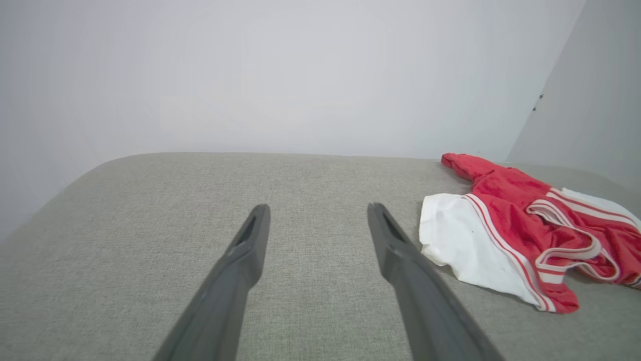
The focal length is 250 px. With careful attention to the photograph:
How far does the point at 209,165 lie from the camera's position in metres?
0.42

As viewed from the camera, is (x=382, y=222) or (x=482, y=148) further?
(x=482, y=148)

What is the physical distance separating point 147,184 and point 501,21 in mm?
755

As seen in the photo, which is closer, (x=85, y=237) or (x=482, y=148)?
(x=85, y=237)

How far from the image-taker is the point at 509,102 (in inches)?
24.69

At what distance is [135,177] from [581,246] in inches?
22.76

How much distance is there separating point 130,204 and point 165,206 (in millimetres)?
48

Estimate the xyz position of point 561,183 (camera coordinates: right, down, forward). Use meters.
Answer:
(0.475, 0.019, 0.466)

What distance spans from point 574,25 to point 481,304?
2.368 feet

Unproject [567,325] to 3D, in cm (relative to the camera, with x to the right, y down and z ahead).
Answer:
(23.3, 14.2, 21.6)

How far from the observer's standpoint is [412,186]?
0.39 meters

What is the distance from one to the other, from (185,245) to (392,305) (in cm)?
21.7

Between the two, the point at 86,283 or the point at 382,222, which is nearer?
the point at 382,222

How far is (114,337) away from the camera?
0.604 feet

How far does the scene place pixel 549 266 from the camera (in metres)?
0.24

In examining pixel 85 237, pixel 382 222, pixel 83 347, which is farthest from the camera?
pixel 85 237

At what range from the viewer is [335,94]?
58.8cm

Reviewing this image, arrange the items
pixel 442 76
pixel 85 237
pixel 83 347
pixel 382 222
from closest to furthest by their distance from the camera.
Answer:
pixel 382 222 → pixel 83 347 → pixel 85 237 → pixel 442 76

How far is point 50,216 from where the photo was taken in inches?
11.75

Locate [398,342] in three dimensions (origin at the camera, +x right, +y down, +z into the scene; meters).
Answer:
(0.064, 0.136, 0.196)

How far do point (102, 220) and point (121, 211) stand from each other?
0.02 m

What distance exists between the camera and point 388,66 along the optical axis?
56.2 cm

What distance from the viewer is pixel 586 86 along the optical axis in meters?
0.63
